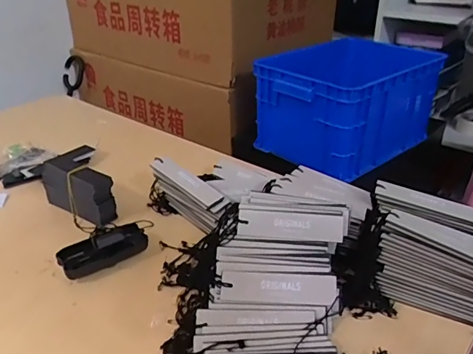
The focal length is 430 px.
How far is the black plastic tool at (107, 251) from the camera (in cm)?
56.4
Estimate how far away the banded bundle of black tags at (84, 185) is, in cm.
66.7
